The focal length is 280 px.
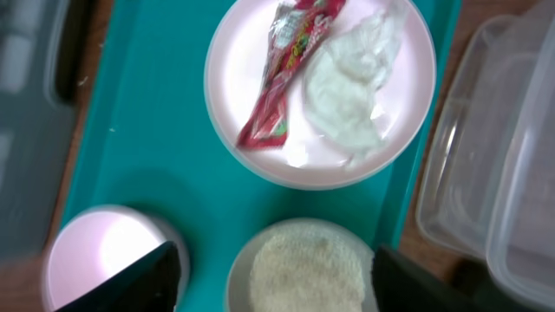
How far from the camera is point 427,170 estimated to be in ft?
0.752

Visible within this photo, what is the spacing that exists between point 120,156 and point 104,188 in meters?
0.037

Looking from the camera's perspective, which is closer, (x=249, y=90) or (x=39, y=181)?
(x=249, y=90)

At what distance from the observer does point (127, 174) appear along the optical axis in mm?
280

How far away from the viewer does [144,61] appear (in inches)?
11.04

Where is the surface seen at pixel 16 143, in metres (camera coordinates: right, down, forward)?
(-0.230, -0.010, 0.248)

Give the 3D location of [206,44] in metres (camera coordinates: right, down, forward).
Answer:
(-0.065, -0.106, 0.269)

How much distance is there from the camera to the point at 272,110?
0.774 ft

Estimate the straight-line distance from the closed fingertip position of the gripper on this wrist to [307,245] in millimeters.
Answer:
154

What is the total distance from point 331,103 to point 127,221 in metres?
0.192

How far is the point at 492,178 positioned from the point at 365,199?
0.330 ft

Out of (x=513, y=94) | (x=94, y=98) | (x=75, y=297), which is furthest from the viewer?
(x=94, y=98)

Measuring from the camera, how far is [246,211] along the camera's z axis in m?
0.259

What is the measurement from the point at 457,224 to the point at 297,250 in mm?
132

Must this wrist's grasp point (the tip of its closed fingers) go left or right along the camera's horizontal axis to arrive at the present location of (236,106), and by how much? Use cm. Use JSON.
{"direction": "left", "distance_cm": 3.5}

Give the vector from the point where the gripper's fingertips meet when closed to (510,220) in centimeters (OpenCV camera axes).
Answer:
(11.5, -0.3, 4.1)

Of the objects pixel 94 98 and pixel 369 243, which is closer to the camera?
pixel 369 243

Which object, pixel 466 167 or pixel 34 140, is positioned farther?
pixel 34 140

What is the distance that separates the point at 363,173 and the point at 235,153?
109 mm

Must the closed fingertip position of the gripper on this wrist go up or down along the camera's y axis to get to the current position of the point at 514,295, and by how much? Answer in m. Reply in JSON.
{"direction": "down", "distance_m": 0.036}

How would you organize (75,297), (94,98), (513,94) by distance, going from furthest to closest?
(94,98) > (75,297) > (513,94)

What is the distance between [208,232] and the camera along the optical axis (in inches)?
10.40

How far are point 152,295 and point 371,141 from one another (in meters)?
0.192

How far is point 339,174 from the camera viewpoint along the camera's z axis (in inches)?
9.20

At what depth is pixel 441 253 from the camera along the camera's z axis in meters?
0.234

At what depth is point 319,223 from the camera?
0.246 meters

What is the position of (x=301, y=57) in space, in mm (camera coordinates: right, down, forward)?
(19, -71, 206)
